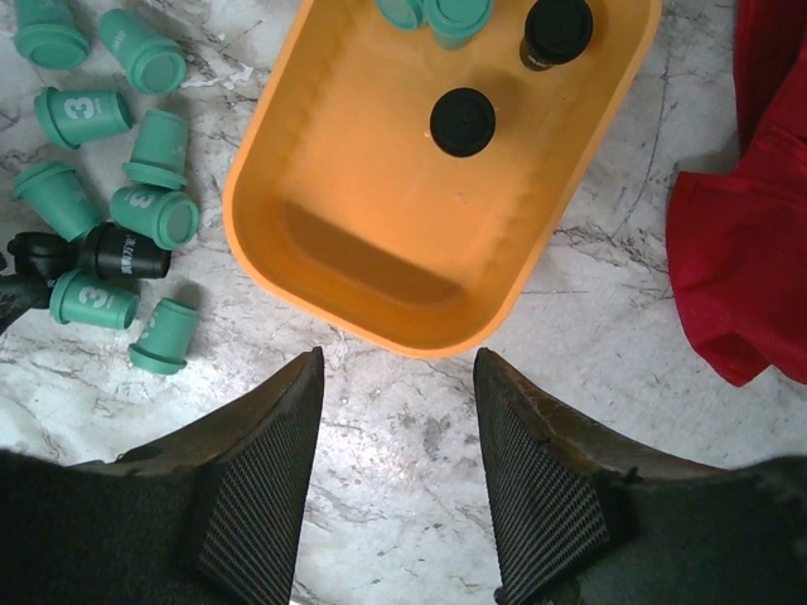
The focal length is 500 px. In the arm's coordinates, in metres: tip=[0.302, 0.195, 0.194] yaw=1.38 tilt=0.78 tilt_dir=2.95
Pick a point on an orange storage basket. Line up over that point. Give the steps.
Orange storage basket: at (366, 240)
Going straight down, the gripper lands at: (397, 310)
Offset right in the image ≈ -0.021 m
Offset up in the image ≈ 0.044 m
Image right, in the arm's axes = (cos(yaw), sin(yaw)) = (cos(1.38), sin(1.38)) = (0.190, 0.982)
Image up, in the arm's axes = (-sin(yaw), cos(yaw)) = (-0.982, 0.190)
Move = offset right · image right + offset up · image up = -0.021 · (0.190, 0.982) + 0.044 · (-0.982, 0.190) = (-0.047, -0.012) m
New position = tip + move = (0.302, 0.195) + (-0.047, -0.012) = (0.255, 0.183) m
Length of the move = √((-0.047)² + (-0.012)²) = 0.049 m
Lined up before the move (within 0.02 m)? 0.049 ≥ 0.02, so no
